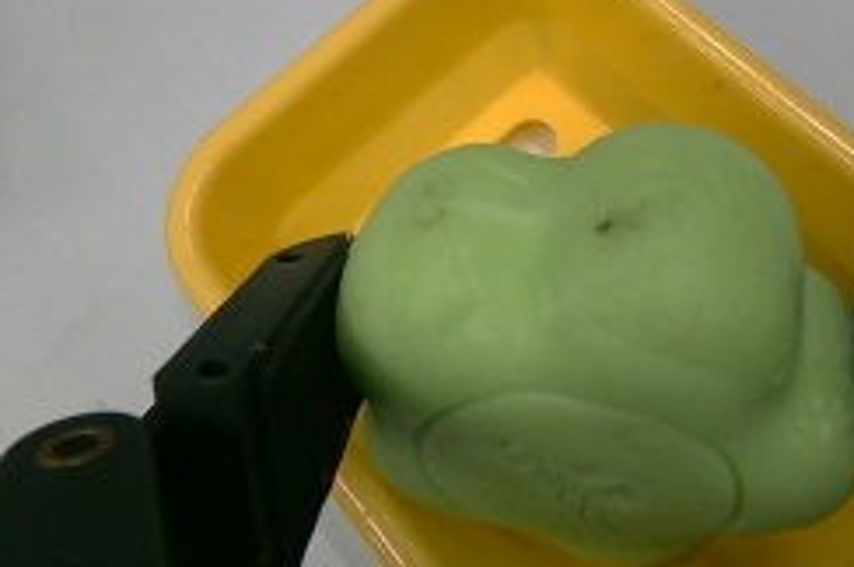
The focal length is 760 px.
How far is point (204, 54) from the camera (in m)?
0.18
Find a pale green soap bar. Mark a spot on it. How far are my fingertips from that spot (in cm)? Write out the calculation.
Where the fingertips would meet: at (601, 303), depth ≈ 11.2 cm
Pale green soap bar: at (600, 344), depth ≈ 6.8 cm
Ahead = object depth - fingertip depth = 6.8 - 11.2 = -4.4 cm
Right of the fingertips ≈ -0.4 cm
Down from the fingertips ≈ 0.1 cm
Total distance = √(ahead² + right² + down²) = √((-4.4)² + (-0.4)² + 0.1²) = 4.4 cm
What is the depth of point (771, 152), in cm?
12.3
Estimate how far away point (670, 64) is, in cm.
13.0
